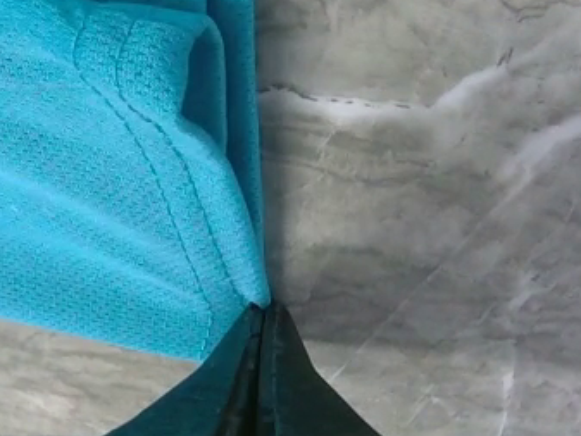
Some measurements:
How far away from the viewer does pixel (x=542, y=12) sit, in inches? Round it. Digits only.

4

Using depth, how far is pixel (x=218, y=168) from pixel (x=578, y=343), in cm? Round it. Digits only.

8

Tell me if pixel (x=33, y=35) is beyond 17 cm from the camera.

No

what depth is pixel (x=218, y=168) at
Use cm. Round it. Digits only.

11

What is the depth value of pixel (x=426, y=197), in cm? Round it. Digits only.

12

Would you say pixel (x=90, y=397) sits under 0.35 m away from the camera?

Yes

